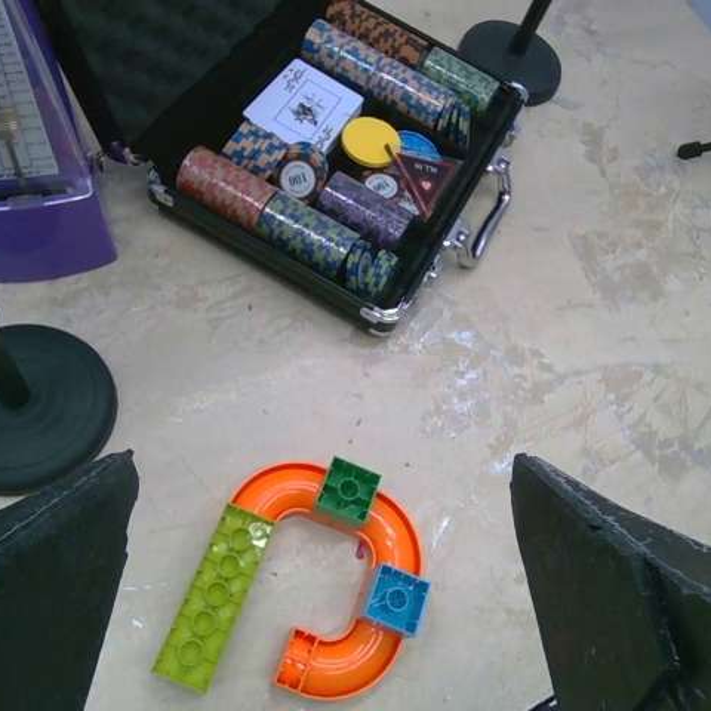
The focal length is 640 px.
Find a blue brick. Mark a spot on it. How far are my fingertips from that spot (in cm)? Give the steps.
Where the fingertips would meet: at (323, 465), depth ≈ 14.8 cm
Blue brick: at (393, 591), depth ≈ 36.8 cm
Ahead = object depth − fingertip depth = 36.8 − 14.8 = 22.0 cm
Right of the fingertips ≈ 2.8 cm
Down from the fingertips ≈ 10.9 cm
Straight-line distance = √(ahead² + right² + down²) = √(22.0² + 2.8² + 10.9²) = 24.7 cm
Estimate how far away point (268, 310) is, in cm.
46.4
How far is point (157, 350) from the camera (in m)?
0.43
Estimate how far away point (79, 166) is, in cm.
39.3
